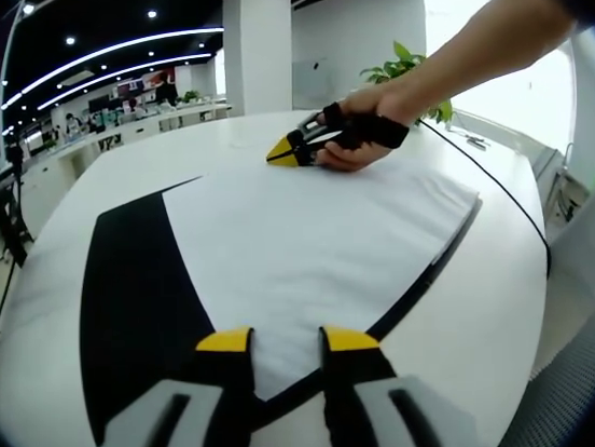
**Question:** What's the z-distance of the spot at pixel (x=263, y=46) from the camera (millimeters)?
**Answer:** 2213 mm

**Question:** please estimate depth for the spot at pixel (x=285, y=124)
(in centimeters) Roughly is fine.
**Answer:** 70 cm

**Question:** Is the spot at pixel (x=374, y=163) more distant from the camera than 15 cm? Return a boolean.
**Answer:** True

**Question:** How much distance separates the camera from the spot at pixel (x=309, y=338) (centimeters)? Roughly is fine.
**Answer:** 12 cm

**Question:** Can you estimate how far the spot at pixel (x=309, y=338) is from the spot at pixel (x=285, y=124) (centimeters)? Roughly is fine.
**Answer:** 71 cm

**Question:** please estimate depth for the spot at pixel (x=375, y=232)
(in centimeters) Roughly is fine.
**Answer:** 19 cm

